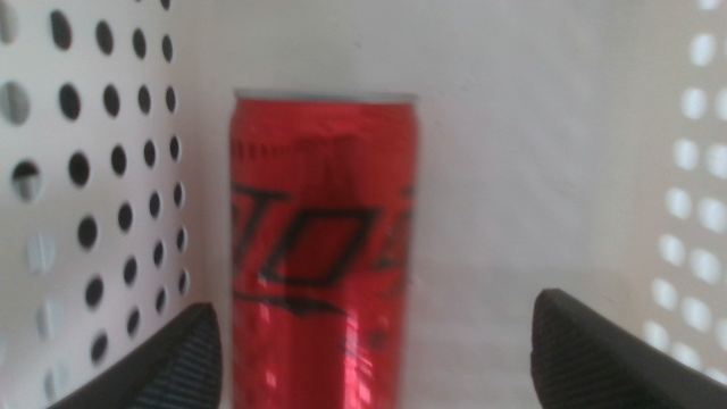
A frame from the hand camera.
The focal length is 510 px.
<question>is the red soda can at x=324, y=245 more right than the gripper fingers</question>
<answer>no</answer>
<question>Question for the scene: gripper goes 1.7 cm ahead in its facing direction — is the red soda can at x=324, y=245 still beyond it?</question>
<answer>yes</answer>
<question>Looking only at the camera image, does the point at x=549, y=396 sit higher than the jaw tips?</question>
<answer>no</answer>
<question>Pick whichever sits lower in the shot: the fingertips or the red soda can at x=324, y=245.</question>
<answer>the fingertips</answer>
